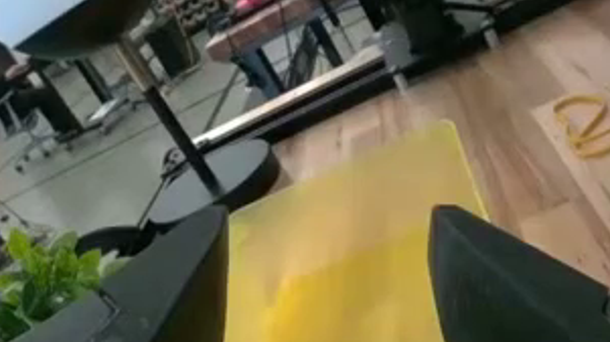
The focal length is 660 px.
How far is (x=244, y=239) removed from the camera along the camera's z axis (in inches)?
19.23

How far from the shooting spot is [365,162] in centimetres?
45.9

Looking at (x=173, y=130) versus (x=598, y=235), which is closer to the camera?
(x=598, y=235)

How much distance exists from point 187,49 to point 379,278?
15.398ft

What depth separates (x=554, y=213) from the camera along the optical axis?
1.352 ft

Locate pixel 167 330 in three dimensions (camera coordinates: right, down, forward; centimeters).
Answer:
(-1.4, 1.6, 6.7)

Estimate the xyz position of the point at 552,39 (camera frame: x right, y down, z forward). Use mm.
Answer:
(240, -129, 637)

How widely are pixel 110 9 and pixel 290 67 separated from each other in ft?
4.954

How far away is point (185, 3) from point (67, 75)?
1473mm

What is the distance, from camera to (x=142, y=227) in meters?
0.708

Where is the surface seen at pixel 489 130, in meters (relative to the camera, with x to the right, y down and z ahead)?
(0.151, -0.034, 0.545)

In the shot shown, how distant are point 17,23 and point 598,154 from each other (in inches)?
19.23

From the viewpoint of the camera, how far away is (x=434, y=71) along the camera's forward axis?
2.380ft

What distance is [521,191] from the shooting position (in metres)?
0.449

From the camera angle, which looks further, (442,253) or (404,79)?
(404,79)

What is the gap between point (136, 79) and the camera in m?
0.657

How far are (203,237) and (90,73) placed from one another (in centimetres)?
607.5

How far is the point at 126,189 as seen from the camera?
3.943m

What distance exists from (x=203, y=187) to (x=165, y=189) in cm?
7.9

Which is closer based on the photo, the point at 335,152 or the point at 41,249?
the point at 41,249

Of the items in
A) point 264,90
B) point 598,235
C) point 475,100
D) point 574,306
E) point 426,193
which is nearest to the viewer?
point 574,306

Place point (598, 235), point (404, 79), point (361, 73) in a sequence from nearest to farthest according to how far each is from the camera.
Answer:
1. point (598, 235)
2. point (404, 79)
3. point (361, 73)

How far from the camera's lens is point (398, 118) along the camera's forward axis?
66.6 cm
